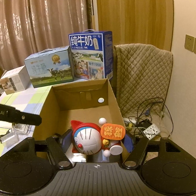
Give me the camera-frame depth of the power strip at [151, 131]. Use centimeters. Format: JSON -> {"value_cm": 61.6}
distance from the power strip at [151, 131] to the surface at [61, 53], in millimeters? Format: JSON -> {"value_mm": 681}
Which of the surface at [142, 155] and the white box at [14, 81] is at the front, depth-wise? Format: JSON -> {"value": "surface at [142, 155]"}
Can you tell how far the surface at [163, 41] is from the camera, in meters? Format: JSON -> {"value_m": 0.594}
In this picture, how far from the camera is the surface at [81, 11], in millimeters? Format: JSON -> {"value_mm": 1056}
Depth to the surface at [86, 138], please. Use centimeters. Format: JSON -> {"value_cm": 11.5}
